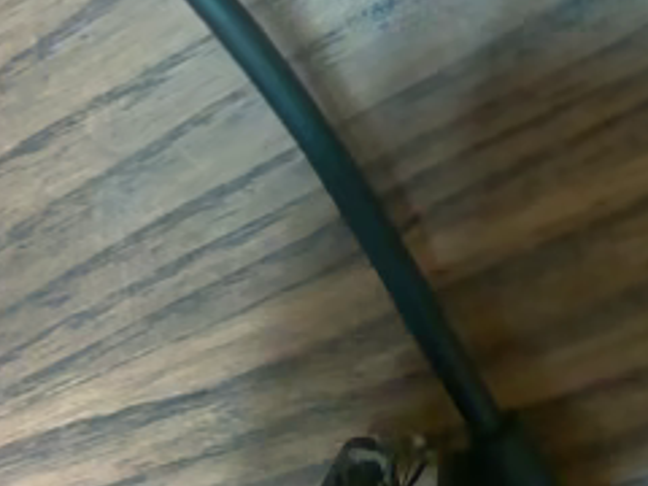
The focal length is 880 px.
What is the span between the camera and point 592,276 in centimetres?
9.4

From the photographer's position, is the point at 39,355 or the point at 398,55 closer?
the point at 398,55

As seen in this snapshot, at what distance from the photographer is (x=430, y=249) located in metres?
0.099

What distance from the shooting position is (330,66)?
0.098 metres

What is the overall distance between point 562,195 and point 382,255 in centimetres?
2.2

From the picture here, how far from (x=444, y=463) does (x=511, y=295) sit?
21 mm

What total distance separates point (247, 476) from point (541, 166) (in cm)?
5.3

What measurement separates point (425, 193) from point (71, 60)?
4.6cm

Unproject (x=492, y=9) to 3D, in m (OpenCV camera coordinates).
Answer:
(0.018, -0.025, 0.091)

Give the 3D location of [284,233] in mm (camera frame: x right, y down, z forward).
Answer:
(-4, -1, 104)

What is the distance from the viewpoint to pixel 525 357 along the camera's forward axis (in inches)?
3.89

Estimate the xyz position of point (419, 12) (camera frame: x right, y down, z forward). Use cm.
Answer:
(1.1, -2.5, 9.4)

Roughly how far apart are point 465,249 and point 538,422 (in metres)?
0.022

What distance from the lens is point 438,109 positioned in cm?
9.5

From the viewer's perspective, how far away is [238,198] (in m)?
0.105

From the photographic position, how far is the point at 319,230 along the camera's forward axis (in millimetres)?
103

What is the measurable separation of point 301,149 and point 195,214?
16 mm

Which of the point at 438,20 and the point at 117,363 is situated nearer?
the point at 438,20

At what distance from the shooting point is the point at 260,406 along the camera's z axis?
110mm

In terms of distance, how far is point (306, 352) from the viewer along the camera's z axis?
107 mm
